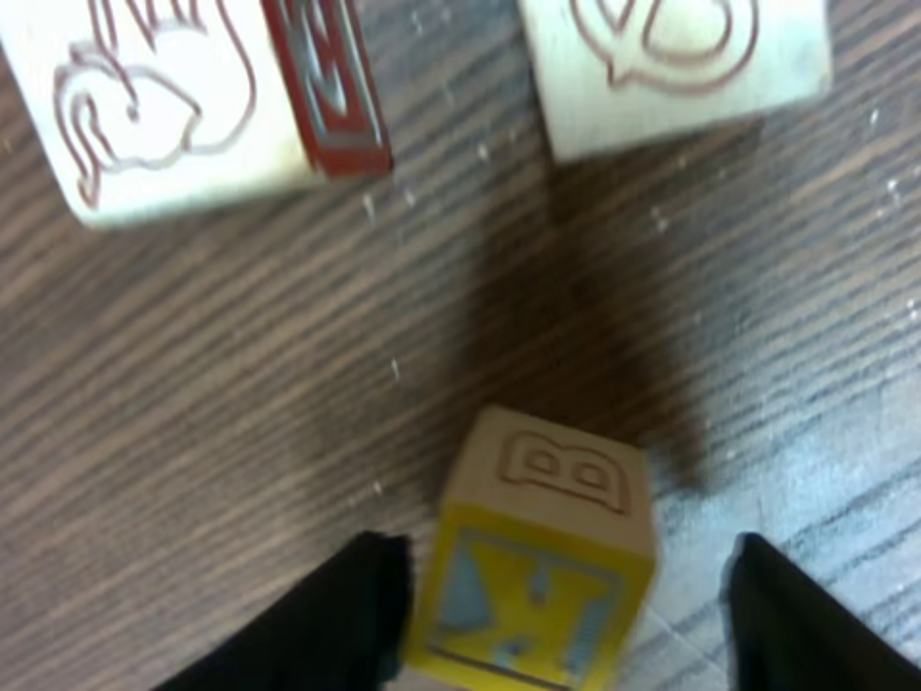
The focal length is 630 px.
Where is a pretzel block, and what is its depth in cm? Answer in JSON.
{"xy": [653, 68], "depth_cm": 6.2}
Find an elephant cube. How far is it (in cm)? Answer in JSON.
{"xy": [542, 565], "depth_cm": 8.3}
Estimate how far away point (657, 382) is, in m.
0.104
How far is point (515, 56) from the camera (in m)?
0.091
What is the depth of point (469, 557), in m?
0.083
